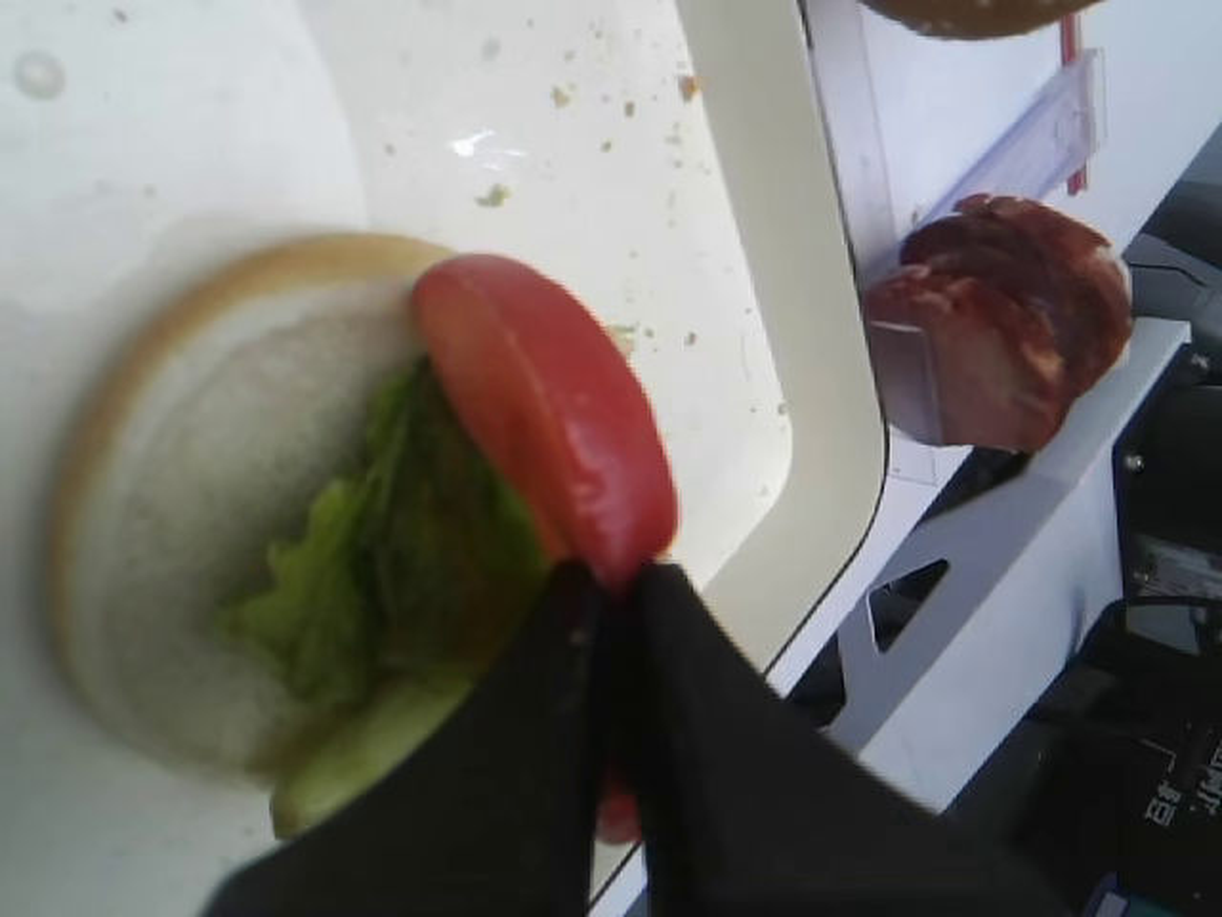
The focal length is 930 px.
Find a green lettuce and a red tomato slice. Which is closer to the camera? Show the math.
Green lettuce: pixel (382, 572), depth ≈ 13.3 cm
Red tomato slice: pixel (545, 411), depth ≈ 11.2 cm
Depths: 11.2 < 13.3
Answer: red tomato slice
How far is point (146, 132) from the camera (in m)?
0.129
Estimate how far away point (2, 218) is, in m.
0.120
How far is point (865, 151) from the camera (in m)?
0.230
